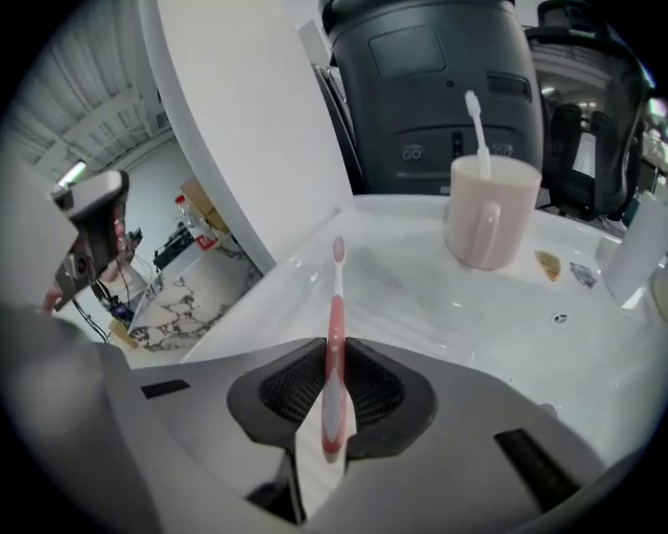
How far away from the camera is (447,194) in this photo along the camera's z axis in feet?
1.145

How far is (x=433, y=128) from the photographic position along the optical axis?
0.265m

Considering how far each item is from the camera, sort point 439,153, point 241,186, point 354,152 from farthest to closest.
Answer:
point 354,152, point 439,153, point 241,186

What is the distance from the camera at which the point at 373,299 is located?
0.672 ft

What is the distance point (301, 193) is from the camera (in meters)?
0.253

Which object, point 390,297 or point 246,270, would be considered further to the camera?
point 246,270

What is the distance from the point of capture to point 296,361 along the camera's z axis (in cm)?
7.1

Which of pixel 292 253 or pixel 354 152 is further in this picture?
pixel 354 152

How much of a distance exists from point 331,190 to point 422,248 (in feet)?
0.693

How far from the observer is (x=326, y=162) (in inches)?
10.79

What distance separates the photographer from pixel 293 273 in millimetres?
217

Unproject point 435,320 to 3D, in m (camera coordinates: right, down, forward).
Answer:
(0.119, 0.070, 0.162)

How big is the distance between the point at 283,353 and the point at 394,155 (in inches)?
18.60

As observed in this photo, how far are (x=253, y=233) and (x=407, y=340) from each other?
0.251 meters

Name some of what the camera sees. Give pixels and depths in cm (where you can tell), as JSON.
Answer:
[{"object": "white toothbrush", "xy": [478, 123]}, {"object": "white basin", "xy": [418, 301], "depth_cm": 18.4}, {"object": "beige cup", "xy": [487, 215]}, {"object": "pink toothbrush", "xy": [336, 308]}, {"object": "dark grey machine", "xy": [438, 93]}]

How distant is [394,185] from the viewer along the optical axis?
1.358 feet

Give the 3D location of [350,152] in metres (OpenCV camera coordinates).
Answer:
(0.052, -0.375, 0.479)

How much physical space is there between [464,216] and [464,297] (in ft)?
0.325
